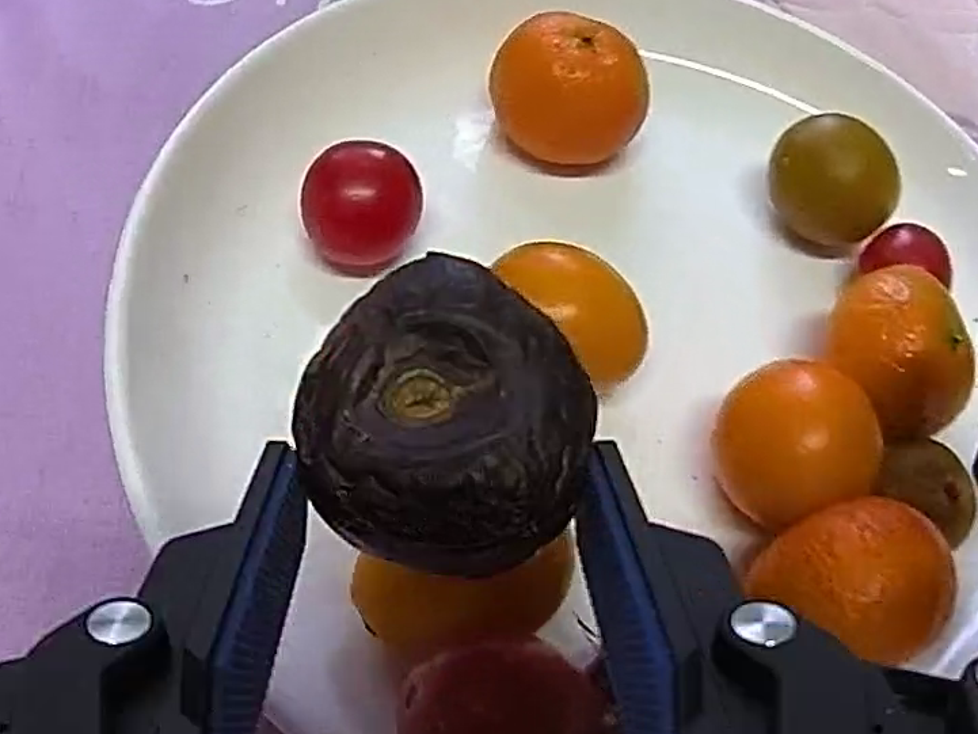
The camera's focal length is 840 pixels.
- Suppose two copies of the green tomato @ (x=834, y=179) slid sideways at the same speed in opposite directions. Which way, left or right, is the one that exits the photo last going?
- Left
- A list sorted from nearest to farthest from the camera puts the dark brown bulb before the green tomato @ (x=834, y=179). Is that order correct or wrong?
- Correct
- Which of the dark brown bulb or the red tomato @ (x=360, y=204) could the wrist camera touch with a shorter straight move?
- The dark brown bulb
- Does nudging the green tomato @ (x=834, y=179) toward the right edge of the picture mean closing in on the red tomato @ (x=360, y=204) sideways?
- No
